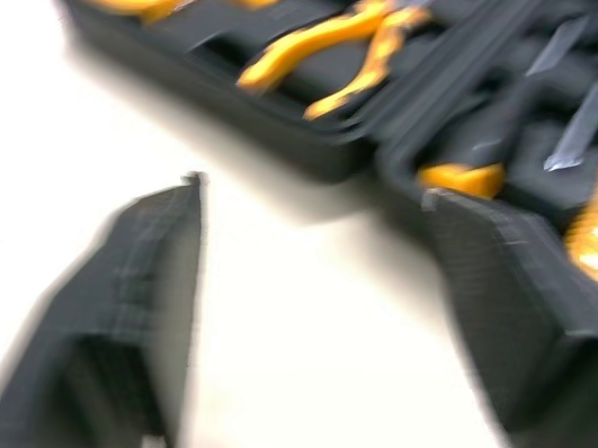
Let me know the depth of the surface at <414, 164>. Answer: Close to 17.6 cm.
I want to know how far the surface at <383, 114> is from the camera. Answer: Roughly 18.6 cm.
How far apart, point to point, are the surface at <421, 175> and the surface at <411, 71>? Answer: Just about 5.7 cm.
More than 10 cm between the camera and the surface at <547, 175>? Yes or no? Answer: Yes
